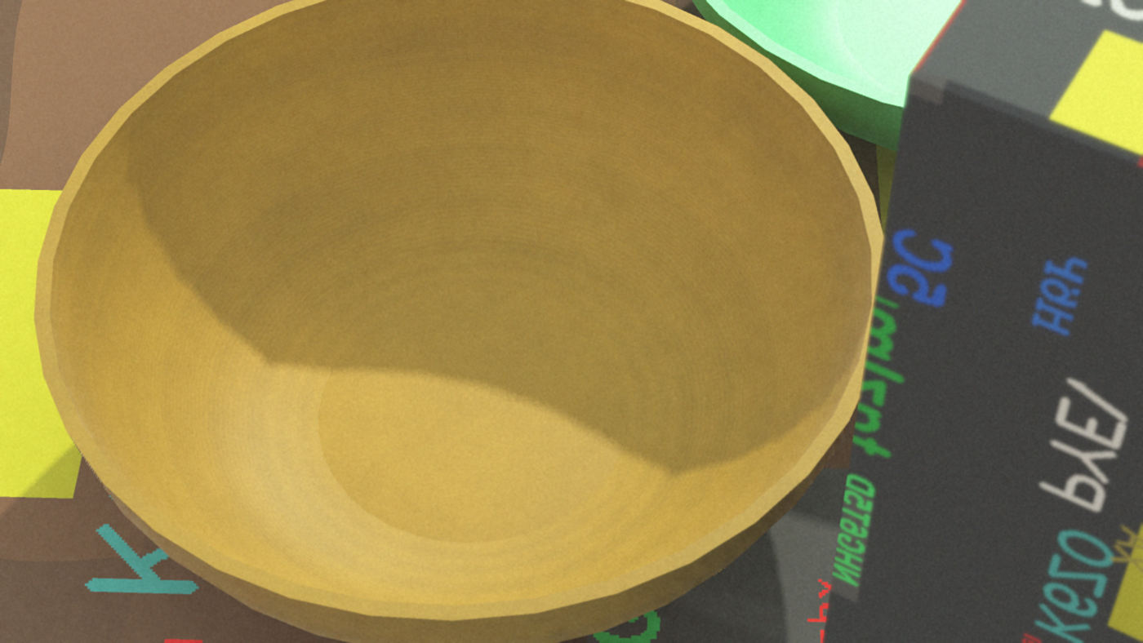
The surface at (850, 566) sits 0.306 metres from the camera.
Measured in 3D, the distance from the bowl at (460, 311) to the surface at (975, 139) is 0.263 metres.
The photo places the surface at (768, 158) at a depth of 0.471 metres.
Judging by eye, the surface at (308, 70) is 0.486 metres from the camera.
